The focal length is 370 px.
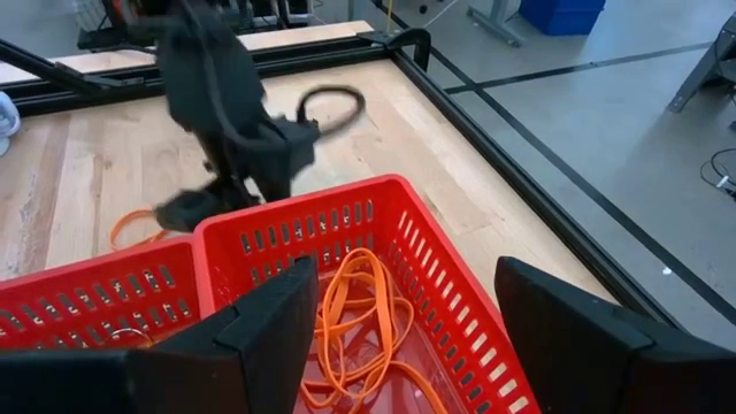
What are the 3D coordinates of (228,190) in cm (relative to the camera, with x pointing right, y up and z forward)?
(-12.6, 1.6, 32.9)

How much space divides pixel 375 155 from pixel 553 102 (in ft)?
7.138

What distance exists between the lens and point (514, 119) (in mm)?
2139

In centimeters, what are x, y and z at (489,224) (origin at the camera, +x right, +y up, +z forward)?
(14.4, -2.0, 44.6)

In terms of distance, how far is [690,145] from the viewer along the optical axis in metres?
2.062

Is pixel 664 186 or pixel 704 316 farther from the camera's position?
pixel 664 186

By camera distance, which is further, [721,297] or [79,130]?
[721,297]

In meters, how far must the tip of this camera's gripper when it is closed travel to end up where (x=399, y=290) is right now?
0.118

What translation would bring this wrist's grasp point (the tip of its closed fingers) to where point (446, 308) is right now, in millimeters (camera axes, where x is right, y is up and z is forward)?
(28, -32, 75)

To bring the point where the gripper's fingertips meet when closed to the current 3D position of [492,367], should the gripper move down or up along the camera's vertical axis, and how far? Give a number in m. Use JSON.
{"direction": "down", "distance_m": 0.050}

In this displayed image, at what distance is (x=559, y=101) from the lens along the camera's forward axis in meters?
2.298

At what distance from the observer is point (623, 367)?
0.059 metres

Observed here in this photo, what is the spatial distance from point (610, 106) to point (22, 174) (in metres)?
2.723

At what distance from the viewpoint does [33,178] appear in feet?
1.499

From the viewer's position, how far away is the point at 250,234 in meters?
0.193

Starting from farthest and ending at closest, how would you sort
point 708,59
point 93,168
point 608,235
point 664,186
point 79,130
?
point 708,59
point 664,186
point 608,235
point 79,130
point 93,168

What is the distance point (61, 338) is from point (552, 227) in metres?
0.455

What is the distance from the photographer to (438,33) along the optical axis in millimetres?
2867

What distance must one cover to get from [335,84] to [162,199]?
0.338 meters

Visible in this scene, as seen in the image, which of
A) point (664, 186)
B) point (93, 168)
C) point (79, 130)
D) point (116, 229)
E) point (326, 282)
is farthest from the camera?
point (664, 186)

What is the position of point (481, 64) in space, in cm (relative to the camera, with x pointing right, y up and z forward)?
(77.2, 99.2, 255.8)

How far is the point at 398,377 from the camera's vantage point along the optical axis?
0.189 metres

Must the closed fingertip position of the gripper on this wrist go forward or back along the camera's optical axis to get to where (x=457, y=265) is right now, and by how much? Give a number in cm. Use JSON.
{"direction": "forward", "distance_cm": 6.4}

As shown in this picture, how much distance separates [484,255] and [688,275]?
5.177ft

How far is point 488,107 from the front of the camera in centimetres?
220.8

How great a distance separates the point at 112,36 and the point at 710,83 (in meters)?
3.730
